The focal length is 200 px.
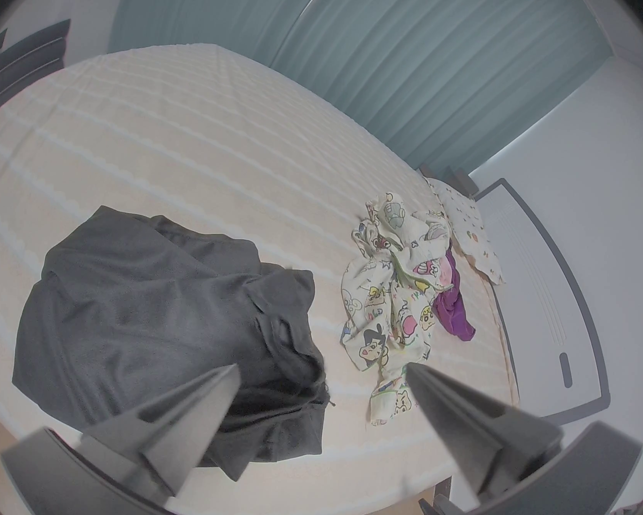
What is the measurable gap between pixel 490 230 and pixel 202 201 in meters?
1.489

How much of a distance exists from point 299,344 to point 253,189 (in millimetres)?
238

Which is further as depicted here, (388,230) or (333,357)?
(388,230)

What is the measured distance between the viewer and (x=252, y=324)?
0.574ft

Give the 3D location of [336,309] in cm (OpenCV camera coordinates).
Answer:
(2.1, 7.2, 27.1)

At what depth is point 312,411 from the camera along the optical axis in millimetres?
172

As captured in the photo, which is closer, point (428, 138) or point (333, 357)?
point (333, 357)

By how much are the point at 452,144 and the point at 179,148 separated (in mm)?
1767

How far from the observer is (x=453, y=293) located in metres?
0.394

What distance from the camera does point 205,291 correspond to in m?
0.164

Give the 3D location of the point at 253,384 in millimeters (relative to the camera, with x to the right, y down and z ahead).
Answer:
(-61, 113, 153)

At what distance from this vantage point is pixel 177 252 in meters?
0.165

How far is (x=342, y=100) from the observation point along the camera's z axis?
117.1 cm

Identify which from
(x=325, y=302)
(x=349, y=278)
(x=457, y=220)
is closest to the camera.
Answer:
(x=325, y=302)

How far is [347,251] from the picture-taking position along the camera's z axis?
1.146ft

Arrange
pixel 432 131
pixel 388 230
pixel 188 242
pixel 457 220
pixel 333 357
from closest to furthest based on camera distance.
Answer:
pixel 188 242 < pixel 333 357 < pixel 388 230 < pixel 457 220 < pixel 432 131

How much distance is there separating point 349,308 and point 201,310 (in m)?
0.186

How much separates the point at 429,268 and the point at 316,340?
0.677 ft

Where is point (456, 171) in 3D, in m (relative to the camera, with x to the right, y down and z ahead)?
(1.114, -0.723, 1.398)

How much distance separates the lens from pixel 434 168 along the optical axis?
1.495 metres

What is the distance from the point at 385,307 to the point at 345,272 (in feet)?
0.304

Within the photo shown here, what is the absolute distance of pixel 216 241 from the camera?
0.210 meters

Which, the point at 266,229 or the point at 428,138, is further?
the point at 428,138
